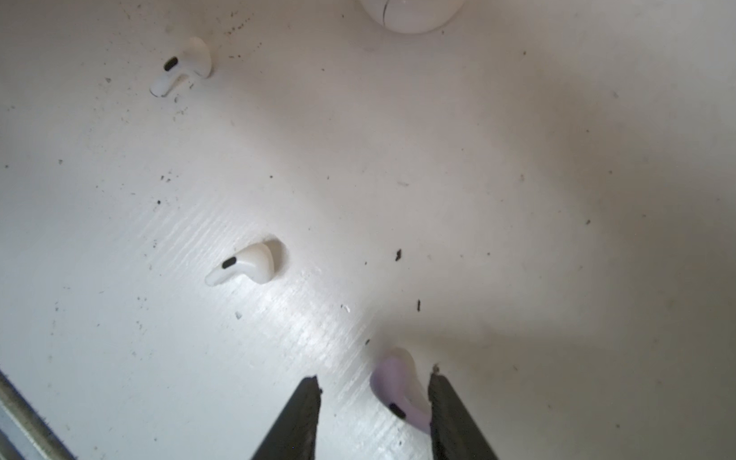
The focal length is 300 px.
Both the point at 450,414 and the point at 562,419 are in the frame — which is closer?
the point at 450,414

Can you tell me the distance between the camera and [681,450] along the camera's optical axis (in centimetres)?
11.5

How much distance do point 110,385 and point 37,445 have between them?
43 mm

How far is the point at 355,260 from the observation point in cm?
12.9

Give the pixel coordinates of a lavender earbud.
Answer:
(397,390)

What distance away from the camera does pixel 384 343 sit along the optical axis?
128 mm

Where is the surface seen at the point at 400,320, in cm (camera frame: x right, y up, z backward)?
(1.4, -3.5, -12.7)

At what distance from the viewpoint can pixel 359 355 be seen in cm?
12.9

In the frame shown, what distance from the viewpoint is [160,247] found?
140 millimetres

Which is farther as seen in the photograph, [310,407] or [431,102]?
[431,102]

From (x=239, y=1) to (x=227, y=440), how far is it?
0.186 meters

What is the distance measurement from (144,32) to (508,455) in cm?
23.9

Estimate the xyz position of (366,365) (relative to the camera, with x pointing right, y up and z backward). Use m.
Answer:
(-0.001, -0.053, -0.129)

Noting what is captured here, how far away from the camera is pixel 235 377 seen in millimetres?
135

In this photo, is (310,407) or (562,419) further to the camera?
(562,419)

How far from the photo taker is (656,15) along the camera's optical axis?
118mm

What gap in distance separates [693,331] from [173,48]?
0.248 metres

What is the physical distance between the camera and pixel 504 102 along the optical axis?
124mm
